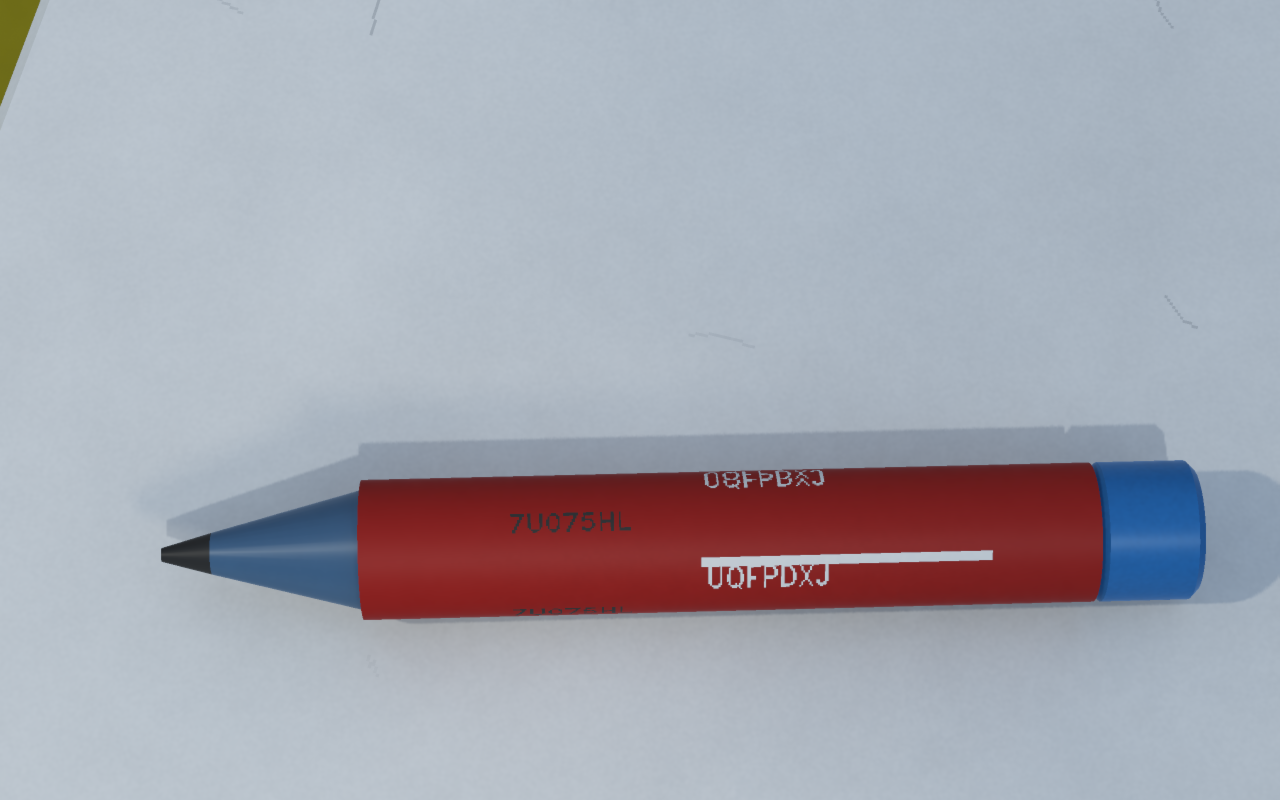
what depth is the surface at column 1237, row 111 at
Answer in centimetres.
40.6 cm
What's the distance from my viewpoint to the marker at column 730, row 540 in centimetres?
36.2 cm
Checking: how far is the surface at column 416, row 578 from my camera right now in centimetres?
36.1 cm
Checking: how far is the marker at column 730, row 540 from the surface at column 371, row 578 in centimetres?
4.6 cm
Let me know the depth of the surface at column 21, row 374. Answer in centimetres.
38.9 cm
Camera distance of the surface at column 1188, row 269 in centimetres?
39.7 cm
How far is the surface at column 819, row 593 from the surface at column 1237, row 111 in centimetres?
10.1 cm
